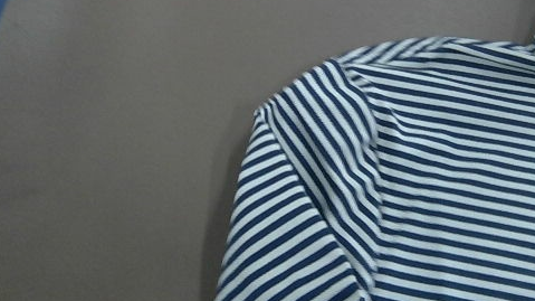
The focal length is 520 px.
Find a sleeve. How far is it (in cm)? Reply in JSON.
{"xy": [294, 288], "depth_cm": 19.5}
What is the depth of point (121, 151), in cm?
24.7
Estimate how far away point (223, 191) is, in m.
0.24
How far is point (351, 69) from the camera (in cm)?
26.4
